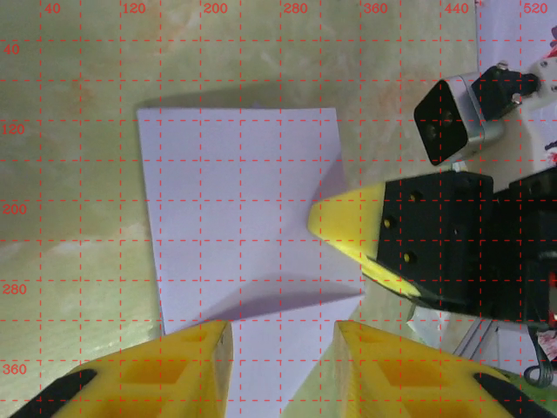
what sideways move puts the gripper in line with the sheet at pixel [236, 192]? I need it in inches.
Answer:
Left: 0.9 inches
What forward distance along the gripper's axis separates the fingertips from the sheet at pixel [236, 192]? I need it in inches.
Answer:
3.1 inches
